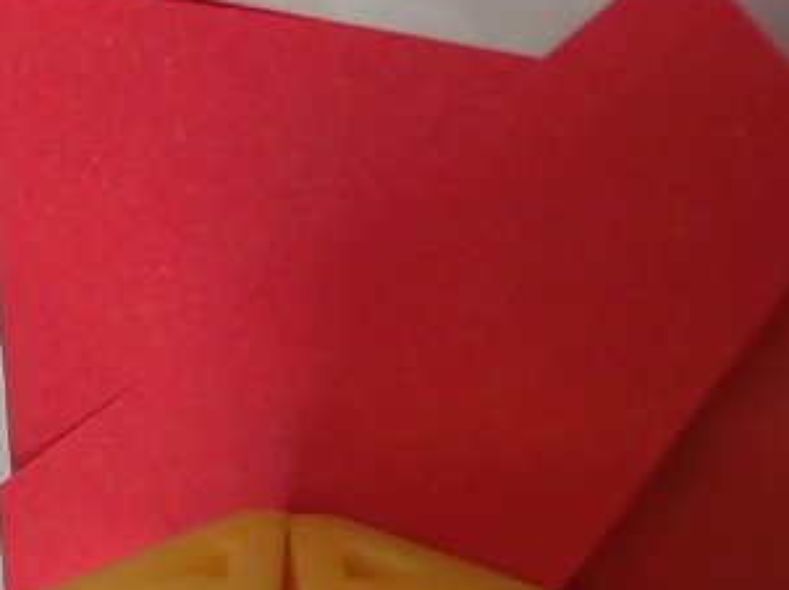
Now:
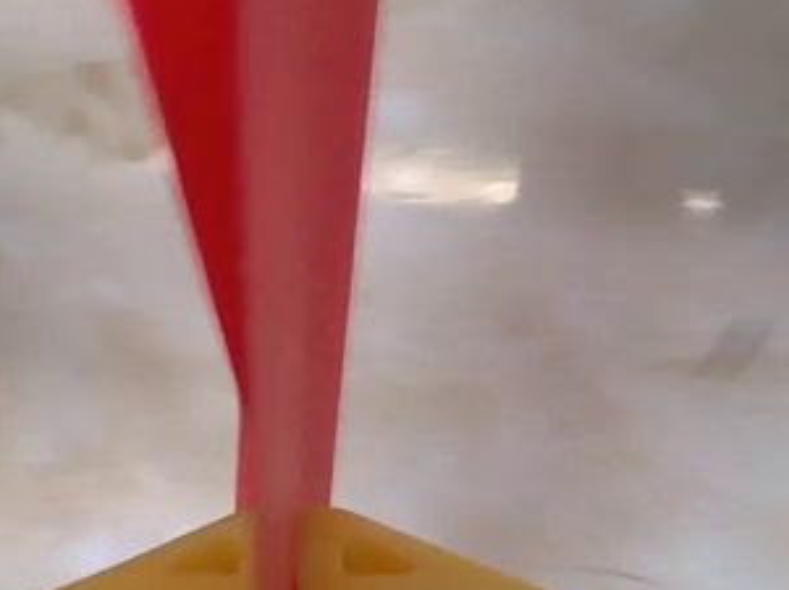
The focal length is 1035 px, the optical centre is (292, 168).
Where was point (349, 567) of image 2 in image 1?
on the gripper
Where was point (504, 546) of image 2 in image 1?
out of view
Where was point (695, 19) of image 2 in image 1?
out of view
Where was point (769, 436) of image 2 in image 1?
out of view
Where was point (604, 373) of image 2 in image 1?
out of view
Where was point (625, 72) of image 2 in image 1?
out of view
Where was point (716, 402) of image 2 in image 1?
out of view
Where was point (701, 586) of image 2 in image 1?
out of view
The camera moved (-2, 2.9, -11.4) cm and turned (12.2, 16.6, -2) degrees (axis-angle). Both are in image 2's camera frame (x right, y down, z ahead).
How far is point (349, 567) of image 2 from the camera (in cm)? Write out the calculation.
Match in image 1: it moves with the camera, so can't triangulate
Depth ≈ 7.9 cm
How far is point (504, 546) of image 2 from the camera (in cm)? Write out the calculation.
Match in image 1: out of view, so can't triangulate
Depth ≈ 17.8 cm
